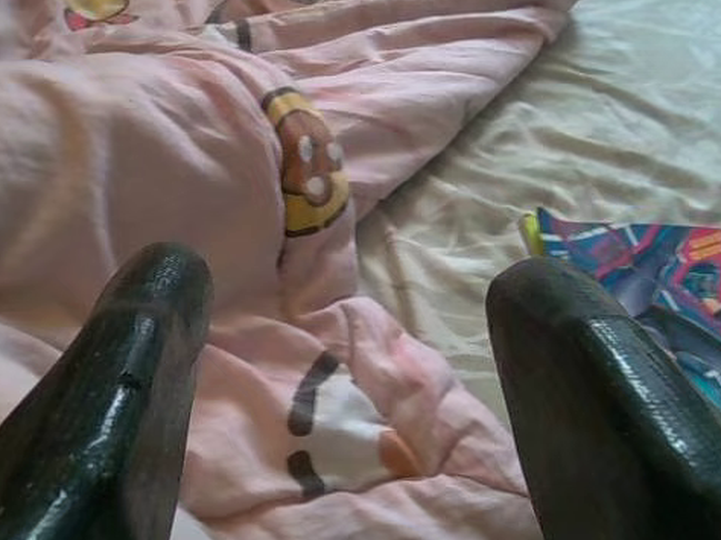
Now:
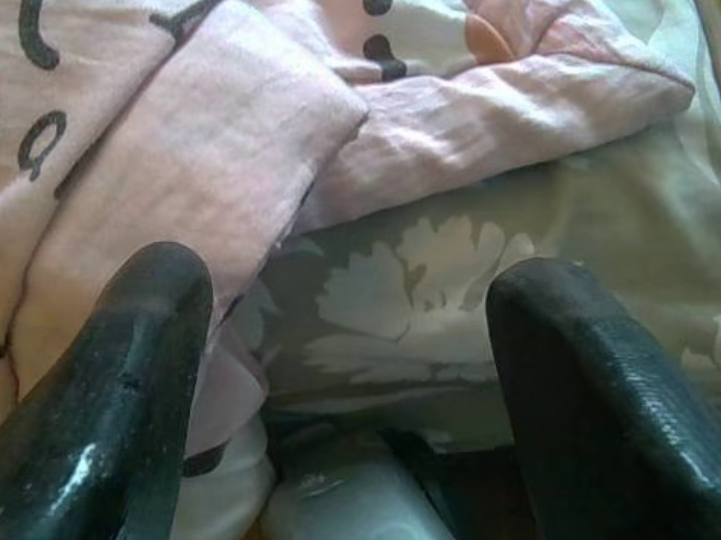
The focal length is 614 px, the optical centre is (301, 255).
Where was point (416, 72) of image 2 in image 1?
[333, 488]
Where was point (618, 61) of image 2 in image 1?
[512, 490]
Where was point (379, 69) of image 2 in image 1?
[300, 489]
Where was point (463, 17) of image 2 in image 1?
[377, 435]
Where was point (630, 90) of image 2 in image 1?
[525, 520]
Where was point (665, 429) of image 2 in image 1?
on the gripper
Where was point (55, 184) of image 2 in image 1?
out of view
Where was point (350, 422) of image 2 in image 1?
out of view
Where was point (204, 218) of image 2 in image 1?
out of view
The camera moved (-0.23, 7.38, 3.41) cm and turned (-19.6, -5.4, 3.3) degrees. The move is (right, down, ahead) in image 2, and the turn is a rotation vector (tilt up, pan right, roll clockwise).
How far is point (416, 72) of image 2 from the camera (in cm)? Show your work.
Same point in image 1: (333, 488)
Lens distortion: small
With the camera's turn undone = (333, 488) rotated by (19.6, 5.4, -3.3) degrees = (395, 265)
Parallax in y = 265 - 72 = 193 px
Pixels from centre = 265 - 255 = 10 px
Depth = (focal length · move down - pixels from centre · move ahead) / parallax = (614 · 7.38 - 10 · 3.41) / 193 = (4531.32 - 34.1) / 193 = 4497.22 / 193 = 23.3 cm
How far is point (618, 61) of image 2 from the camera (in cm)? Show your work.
Same point in image 1: (512, 490)
Lens distortion: small
With the camera's turn undone = (512, 490) rotated by (19.6, 5.4, -3.3) degrees = (570, 260)
Parallax in y = 260 - 61 = 199 px
Pixels from centre = 260 - 255 = 5 px
Depth = (focal length · move down - pixels from centre · move ahead) / parallax = (614 · 7.38 - 5 · 3.41) / 199 = (4531.32 - 17.05) / 199 = 4514.27 / 199 = 22.7 cm
